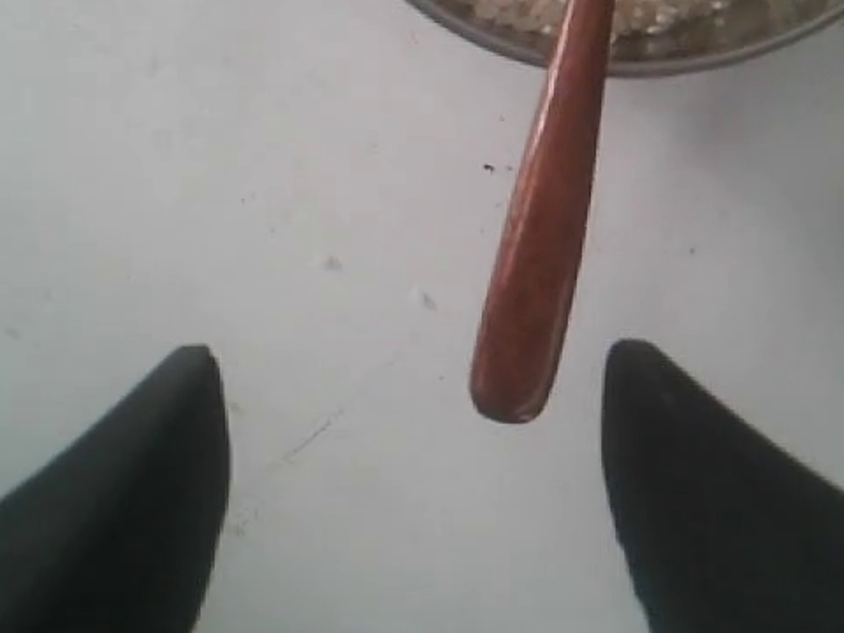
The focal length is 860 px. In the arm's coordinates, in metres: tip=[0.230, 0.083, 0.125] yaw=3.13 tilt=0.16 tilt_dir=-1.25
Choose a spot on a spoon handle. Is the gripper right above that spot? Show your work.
Spoon handle: at (530, 298)
Going straight down, the gripper lands at: (426, 251)
Offset right in the image: about 0.019 m
Offset up in the image: about 0.013 m (as if seen from straight overhead; perspective puts the point's pixel below the landing spot)
Image right, in the arm's axes = (cos(yaw), sin(yaw)) = (cos(3.13), sin(3.13)) = (-1.000, 0.012)
Image up, in the arm's axes = (-sin(yaw), cos(yaw)) = (-0.012, -1.000)
Move = offset right * image right + offset up * image up = 0.019 * (-1.000, 0.012) + 0.013 * (-0.012, -1.000) = (-0.019, -0.013) m
Target = tip + move = (0.230, 0.083) + (-0.019, -0.013) = (0.211, 0.070) m
Length of the move = sqrt((-0.019)^2 + (-0.013)^2) = 0.023 m
Lined up (within 0.02 m)? 0.023 >= 0.02, so no
